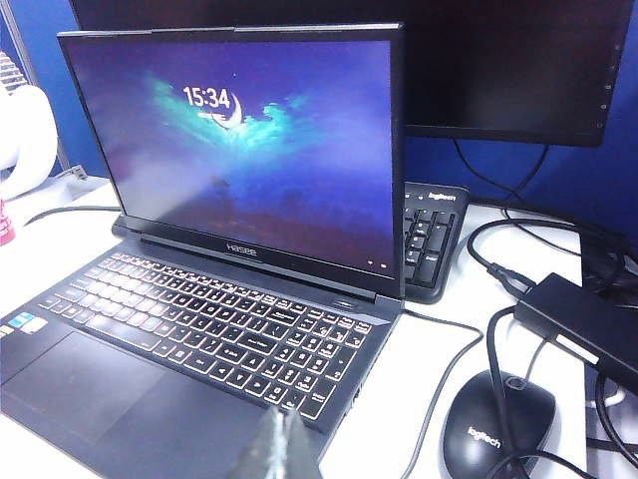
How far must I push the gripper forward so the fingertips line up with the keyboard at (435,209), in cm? approx. 38.3 cm
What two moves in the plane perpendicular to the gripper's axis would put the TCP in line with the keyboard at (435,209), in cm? 12.3 cm to the right, 15.2 cm down
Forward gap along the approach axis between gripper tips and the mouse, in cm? approx. 11.3 cm
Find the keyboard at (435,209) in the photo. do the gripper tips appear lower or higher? lower
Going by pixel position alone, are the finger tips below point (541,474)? no
